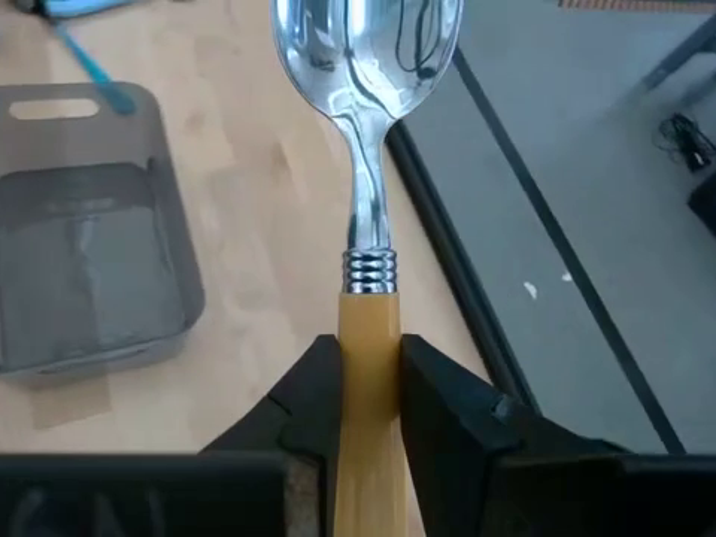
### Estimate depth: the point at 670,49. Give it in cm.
Estimated at 271.1 centimetres.

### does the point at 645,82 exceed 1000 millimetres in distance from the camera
Yes.

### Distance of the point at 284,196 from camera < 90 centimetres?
Yes.

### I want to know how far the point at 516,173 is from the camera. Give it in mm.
About 1939 millimetres.

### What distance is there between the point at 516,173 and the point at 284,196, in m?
I'd say 1.677 metres.

